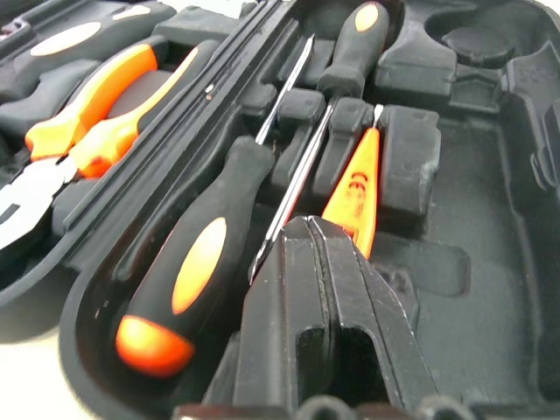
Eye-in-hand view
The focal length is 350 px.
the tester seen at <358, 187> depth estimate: 12 cm
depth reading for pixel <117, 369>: 9 cm
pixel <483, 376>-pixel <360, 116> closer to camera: pixel <483, 376>
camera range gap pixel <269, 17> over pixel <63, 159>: 6 cm
